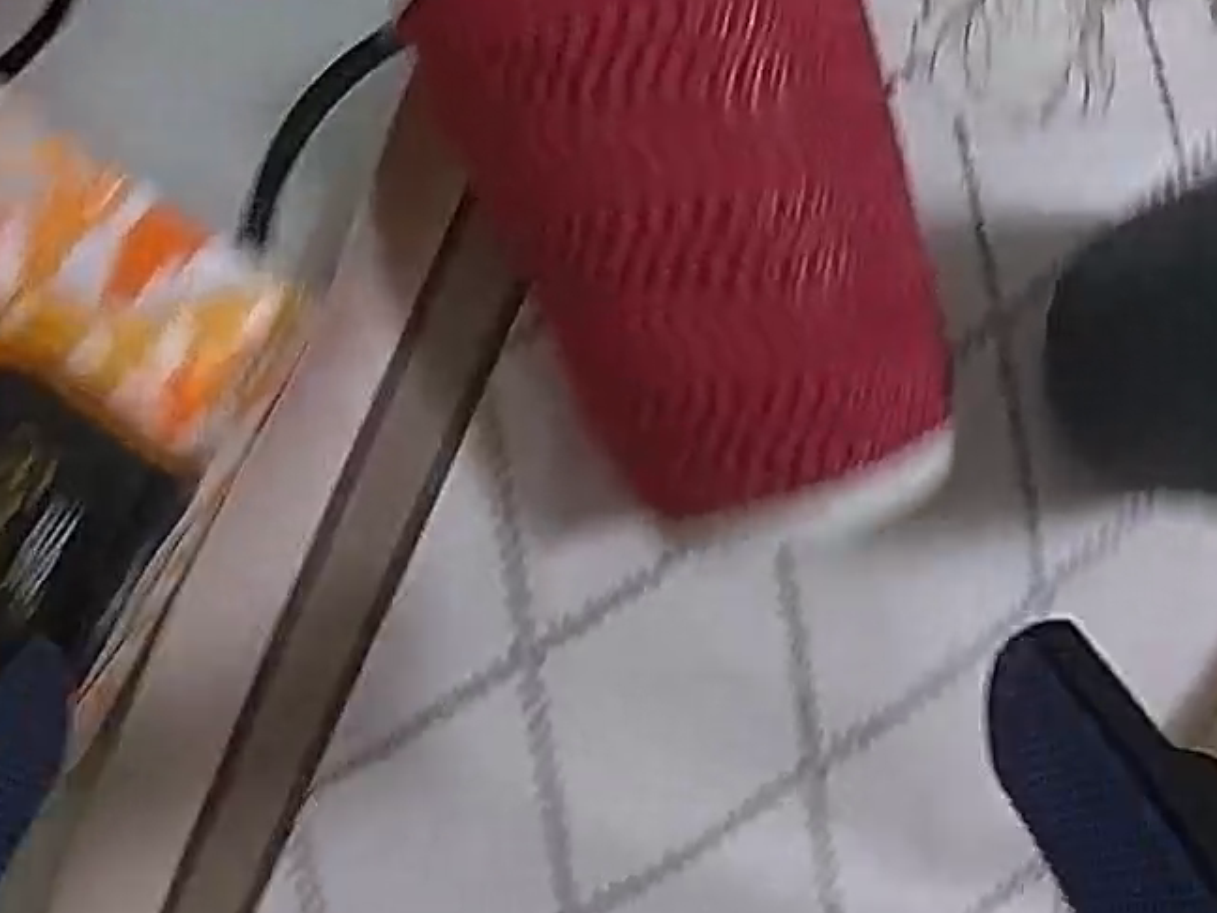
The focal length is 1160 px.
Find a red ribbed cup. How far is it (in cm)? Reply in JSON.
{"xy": [654, 81], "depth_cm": 17.0}
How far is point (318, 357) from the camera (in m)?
0.24
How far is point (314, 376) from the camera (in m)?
0.24
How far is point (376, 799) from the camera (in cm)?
23.1
